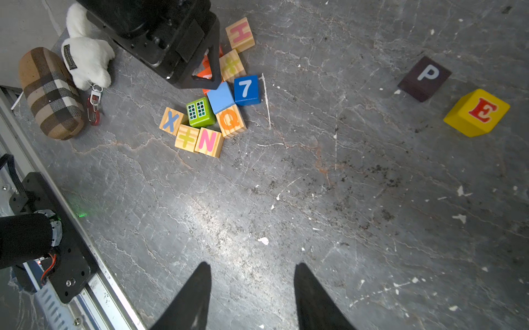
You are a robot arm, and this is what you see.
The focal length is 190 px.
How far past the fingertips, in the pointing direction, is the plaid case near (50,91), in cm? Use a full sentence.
Only counting the approach direction, the plaid case near (50,91) is forward of the fingertip plane by 22.7 cm.

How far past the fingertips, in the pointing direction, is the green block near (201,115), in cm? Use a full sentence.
Only counting the approach direction, the green block near (201,115) is forward of the fingertip plane by 17.0 cm.

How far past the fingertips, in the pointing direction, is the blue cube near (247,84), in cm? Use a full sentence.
Only counting the approach direction, the blue cube near (247,84) is forward of the fingertip plane by 18.0 cm.

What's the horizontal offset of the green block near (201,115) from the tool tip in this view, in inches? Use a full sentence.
Lining my fingers up with the green block near (201,115) takes a sideways move of 2.7 in left.

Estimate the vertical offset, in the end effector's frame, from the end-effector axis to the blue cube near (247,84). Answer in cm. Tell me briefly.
You'd move 6.9 cm up.

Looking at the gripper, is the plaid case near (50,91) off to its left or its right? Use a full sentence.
Measured against the claw, the plaid case near (50,91) lies left.

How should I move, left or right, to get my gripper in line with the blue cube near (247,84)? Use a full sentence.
Relative to the gripper, the blue cube near (247,84) is on the left.

